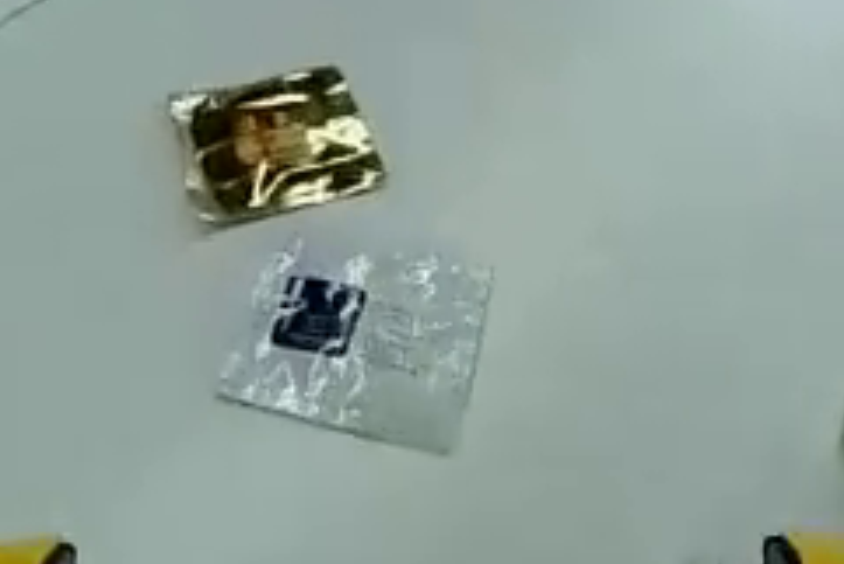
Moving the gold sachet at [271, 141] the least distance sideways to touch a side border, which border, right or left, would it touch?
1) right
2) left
2

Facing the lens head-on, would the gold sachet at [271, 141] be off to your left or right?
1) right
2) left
1

